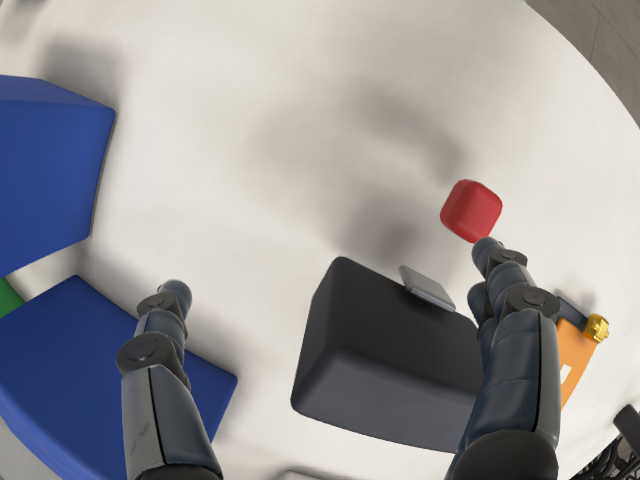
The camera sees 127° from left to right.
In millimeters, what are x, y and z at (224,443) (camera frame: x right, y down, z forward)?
(-170, 363, 406)

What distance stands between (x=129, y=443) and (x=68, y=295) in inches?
15.28

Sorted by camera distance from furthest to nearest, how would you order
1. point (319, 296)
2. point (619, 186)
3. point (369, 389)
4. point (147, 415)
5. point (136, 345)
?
1. point (619, 186)
2. point (319, 296)
3. point (369, 389)
4. point (136, 345)
5. point (147, 415)

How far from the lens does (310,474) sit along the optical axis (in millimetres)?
417

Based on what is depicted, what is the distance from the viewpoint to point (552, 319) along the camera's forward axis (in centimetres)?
5.6

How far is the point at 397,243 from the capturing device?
282 mm

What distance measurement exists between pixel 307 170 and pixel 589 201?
1.149ft

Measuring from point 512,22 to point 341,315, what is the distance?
1.136 ft

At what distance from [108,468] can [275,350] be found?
236mm

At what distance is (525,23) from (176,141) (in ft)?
1.352

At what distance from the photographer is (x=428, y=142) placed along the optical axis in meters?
0.252

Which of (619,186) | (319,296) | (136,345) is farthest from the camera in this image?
(619,186)

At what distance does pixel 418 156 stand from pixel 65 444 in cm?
43.4

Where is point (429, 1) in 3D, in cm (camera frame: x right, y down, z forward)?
(11.1, -24.2, 20.8)

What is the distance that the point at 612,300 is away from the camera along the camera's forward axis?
0.917ft

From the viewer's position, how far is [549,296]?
0.064m

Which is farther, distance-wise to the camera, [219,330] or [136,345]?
[219,330]

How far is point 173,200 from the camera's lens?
0.287 meters

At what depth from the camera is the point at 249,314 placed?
31.8 centimetres

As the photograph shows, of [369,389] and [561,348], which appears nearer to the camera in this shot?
[369,389]

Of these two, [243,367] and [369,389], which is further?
[243,367]

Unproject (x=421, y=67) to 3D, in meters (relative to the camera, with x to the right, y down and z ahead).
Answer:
(0.097, -0.166, 0.231)

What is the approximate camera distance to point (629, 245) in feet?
0.832
